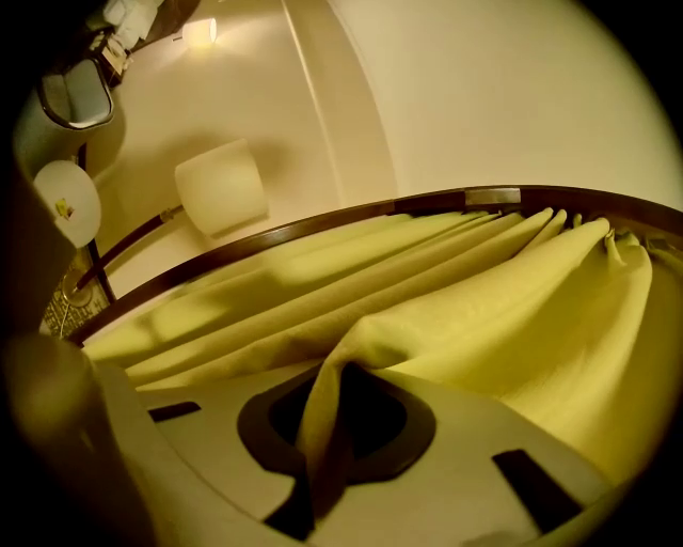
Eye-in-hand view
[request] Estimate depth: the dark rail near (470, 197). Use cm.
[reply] 42.1
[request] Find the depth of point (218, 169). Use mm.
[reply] 540
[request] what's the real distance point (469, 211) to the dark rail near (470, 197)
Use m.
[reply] 0.051
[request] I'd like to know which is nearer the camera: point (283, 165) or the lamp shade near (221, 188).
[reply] lamp shade near (221, 188)
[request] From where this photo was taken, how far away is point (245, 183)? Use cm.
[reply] 61.5
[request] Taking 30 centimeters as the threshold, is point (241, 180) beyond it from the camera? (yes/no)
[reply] Yes
